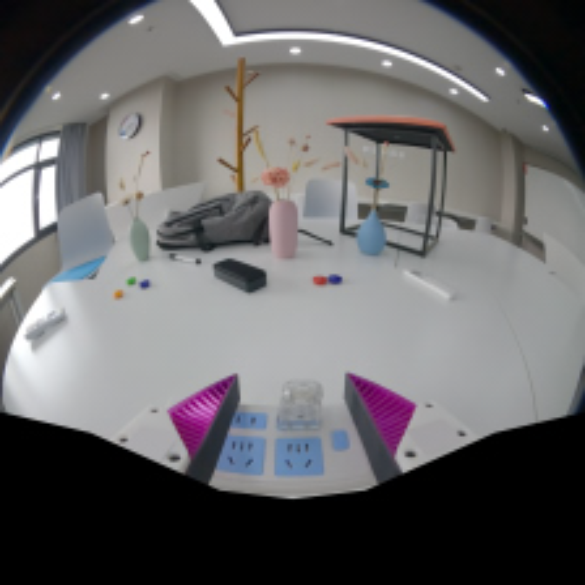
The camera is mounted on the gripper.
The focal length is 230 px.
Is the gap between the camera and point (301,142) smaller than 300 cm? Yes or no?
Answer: Yes
